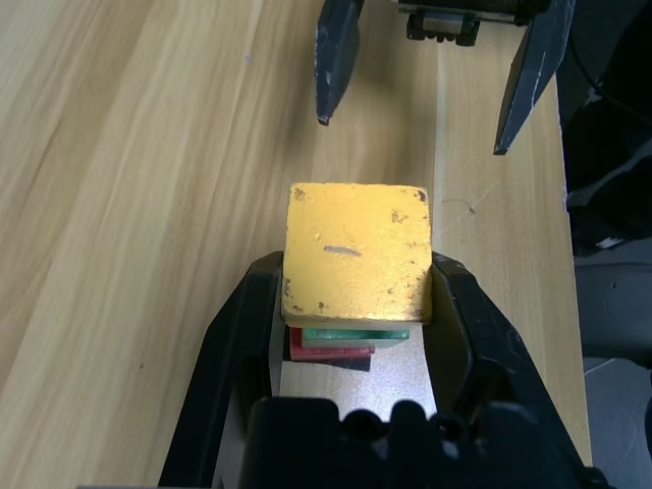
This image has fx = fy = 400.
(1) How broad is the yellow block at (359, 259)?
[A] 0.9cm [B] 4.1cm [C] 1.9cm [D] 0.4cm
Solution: B
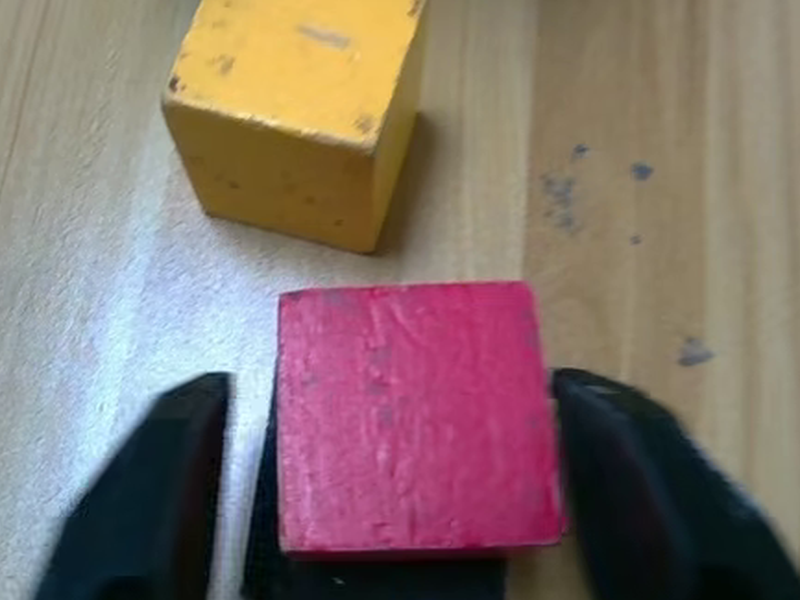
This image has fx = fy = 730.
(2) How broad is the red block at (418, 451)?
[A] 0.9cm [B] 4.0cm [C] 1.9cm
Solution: B
